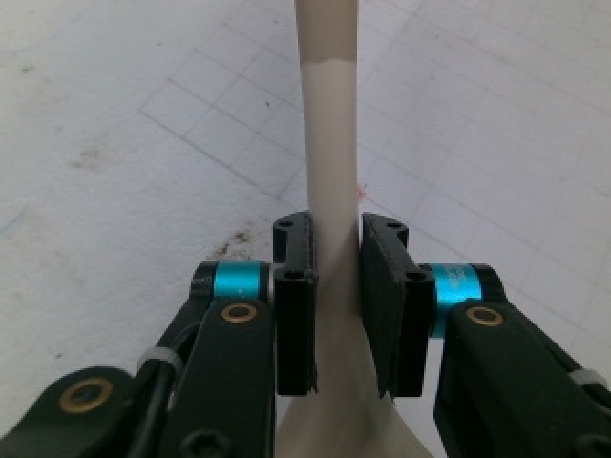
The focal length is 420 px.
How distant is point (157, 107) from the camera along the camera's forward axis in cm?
17.4

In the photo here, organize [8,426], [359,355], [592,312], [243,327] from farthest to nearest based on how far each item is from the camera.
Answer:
[592,312], [8,426], [359,355], [243,327]

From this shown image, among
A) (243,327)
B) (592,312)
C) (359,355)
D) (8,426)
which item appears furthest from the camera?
(592,312)

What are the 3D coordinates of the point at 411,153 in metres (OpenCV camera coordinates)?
(0.044, -0.032, 0.174)

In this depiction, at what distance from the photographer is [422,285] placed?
7.6 cm

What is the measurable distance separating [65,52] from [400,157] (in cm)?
15.5

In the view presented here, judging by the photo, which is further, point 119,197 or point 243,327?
point 119,197

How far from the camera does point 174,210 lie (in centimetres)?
15.9

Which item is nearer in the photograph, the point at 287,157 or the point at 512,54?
the point at 287,157

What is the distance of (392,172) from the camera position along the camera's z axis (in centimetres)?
17.1

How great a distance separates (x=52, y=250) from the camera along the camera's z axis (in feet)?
0.492

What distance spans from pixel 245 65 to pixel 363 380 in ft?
0.470

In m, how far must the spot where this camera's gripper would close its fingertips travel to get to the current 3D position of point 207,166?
0.077

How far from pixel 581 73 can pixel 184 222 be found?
193 mm

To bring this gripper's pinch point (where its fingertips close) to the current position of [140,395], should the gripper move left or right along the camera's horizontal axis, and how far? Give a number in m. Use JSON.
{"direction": "left", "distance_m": 0.030}

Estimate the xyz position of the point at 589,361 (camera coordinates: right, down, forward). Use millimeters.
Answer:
(101, 48, 150)

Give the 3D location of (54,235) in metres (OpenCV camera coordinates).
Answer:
(-0.094, 0.003, 0.152)

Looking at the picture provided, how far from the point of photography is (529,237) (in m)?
0.165

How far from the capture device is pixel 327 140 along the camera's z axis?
0.096 m

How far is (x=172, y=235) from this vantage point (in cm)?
15.5

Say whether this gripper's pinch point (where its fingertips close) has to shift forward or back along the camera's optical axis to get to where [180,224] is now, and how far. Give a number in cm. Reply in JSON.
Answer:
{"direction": "forward", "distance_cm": 4.3}

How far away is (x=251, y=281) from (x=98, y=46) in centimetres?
16.1

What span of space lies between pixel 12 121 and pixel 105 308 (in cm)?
9.2

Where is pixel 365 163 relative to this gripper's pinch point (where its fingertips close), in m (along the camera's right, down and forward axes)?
(0.018, -0.035, 0.058)

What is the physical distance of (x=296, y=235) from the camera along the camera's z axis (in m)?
0.091

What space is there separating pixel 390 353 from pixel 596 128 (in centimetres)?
17.0

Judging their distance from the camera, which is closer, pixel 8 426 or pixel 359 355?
pixel 359 355
